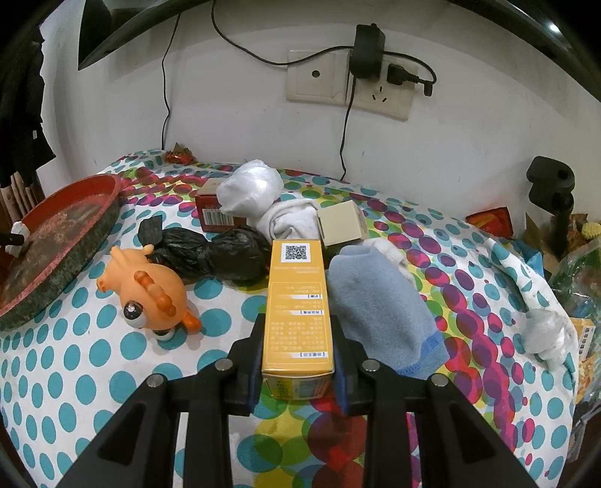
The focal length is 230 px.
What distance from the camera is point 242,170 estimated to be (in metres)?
0.183

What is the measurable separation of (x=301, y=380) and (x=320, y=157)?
309mm

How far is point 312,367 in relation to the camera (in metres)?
0.084

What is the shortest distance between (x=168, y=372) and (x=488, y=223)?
1.379ft

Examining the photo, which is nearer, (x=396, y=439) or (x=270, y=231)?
(x=396, y=439)

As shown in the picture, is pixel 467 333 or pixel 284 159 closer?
pixel 467 333

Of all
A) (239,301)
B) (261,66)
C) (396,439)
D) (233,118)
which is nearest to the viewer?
(396,439)

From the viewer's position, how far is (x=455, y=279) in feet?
0.631

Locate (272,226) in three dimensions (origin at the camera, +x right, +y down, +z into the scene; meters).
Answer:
(-0.018, -0.025, 0.176)

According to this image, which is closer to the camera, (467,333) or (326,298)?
(326,298)

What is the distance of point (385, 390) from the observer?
6.1cm

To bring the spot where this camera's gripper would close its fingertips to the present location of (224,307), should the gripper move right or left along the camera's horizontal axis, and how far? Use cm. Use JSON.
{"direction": "left", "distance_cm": 5.5}

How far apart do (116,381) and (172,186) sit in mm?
285

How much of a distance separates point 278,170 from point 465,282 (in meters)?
0.302

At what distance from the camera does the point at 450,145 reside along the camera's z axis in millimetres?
231

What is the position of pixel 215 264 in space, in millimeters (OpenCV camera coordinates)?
(-61, 4, 169)

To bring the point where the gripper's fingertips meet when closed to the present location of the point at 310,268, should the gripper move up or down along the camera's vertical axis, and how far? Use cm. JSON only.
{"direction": "up", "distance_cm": 3.2}

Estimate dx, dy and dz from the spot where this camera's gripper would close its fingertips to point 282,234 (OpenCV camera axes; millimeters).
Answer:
(-11, -55, 42)

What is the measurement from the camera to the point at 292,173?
336 mm

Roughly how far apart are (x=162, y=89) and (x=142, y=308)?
44.9 centimetres

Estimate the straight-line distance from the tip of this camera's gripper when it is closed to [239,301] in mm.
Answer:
60

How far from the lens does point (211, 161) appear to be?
0.388 m

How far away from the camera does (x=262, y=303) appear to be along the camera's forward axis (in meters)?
0.170

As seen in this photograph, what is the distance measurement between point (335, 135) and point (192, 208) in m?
0.216

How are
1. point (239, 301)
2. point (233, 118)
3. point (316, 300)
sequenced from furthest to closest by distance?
point (233, 118)
point (239, 301)
point (316, 300)

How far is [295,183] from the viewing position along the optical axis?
31.4cm

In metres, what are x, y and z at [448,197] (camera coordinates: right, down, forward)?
(0.223, -0.091, 0.277)
